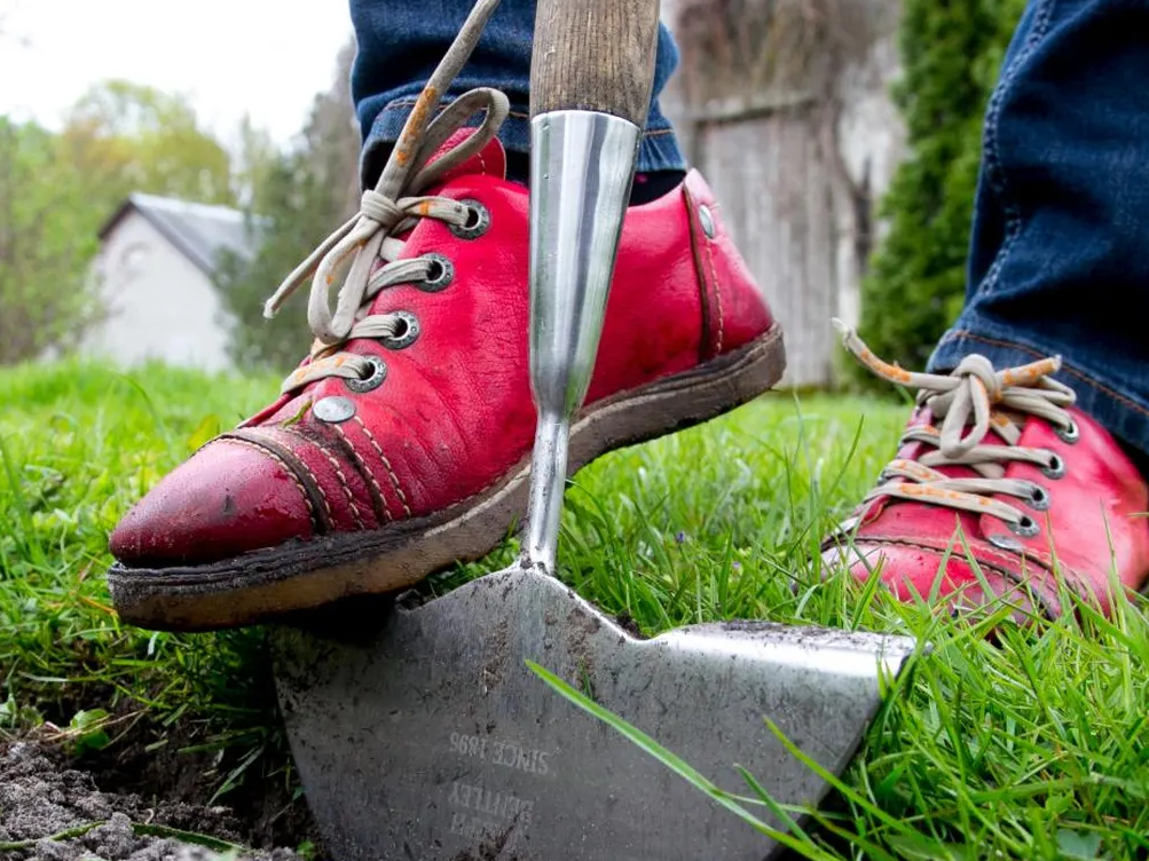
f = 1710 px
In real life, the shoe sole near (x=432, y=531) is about 233 millimetres long.
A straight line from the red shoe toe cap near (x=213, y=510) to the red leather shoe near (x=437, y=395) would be 100 millimetres long.
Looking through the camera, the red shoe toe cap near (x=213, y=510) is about 548 millimetres away.
